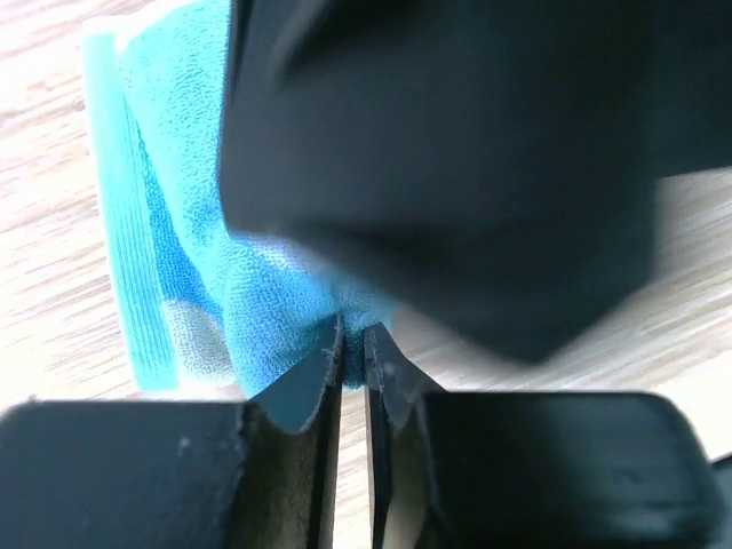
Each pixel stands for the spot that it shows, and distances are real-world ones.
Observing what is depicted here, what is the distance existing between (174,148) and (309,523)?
0.11 meters

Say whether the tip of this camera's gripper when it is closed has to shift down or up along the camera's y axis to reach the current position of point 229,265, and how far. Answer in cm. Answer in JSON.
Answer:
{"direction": "up", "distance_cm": 2.1}

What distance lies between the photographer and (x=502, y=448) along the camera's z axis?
0.03 m

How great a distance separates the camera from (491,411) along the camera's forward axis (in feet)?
0.11

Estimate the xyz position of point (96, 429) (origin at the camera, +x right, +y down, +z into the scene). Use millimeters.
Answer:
(-20, 11, 33)

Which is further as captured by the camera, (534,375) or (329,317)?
(534,375)

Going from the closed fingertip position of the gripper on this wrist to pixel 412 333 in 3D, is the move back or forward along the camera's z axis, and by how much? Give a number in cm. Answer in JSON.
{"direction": "forward", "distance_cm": 3.9}

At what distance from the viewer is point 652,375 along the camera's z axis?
7.66 inches

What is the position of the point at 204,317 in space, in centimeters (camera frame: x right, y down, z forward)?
(-5.2, 1.3, 14.3)

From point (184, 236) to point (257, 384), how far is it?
0.05 meters

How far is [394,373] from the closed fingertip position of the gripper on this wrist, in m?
0.05

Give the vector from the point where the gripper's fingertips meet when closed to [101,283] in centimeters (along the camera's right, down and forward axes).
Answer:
(-10.5, -1.6, 3.2)

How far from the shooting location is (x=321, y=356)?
111mm

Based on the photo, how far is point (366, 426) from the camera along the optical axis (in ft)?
0.62

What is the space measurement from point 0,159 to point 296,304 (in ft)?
0.48

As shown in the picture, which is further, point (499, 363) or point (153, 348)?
point (499, 363)

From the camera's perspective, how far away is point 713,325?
195mm

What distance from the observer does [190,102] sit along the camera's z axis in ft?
0.42

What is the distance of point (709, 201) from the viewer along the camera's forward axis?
0.633ft

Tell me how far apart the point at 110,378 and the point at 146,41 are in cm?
12.9

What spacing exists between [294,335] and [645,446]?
10.7 centimetres

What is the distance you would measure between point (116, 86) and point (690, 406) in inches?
10.02

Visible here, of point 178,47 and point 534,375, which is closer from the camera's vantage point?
point 178,47

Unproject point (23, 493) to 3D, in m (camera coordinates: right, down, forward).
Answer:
(-0.023, 0.015, 0.030)

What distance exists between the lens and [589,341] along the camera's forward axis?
192 millimetres
